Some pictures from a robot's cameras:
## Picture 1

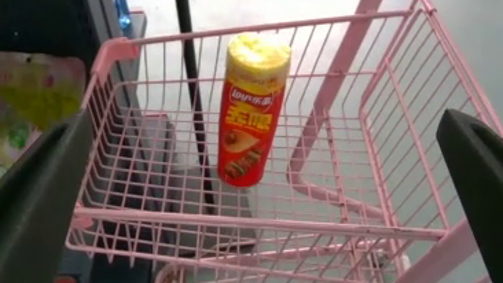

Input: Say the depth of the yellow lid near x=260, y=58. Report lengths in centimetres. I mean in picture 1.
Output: about 46.3 cm
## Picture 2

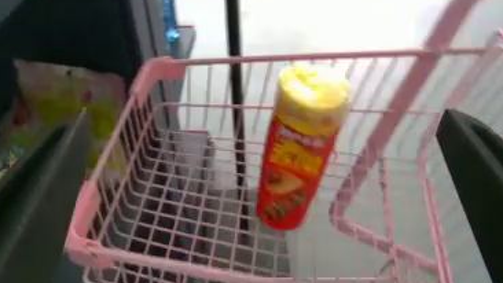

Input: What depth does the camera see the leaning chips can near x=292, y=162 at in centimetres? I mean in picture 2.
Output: about 46.7 cm
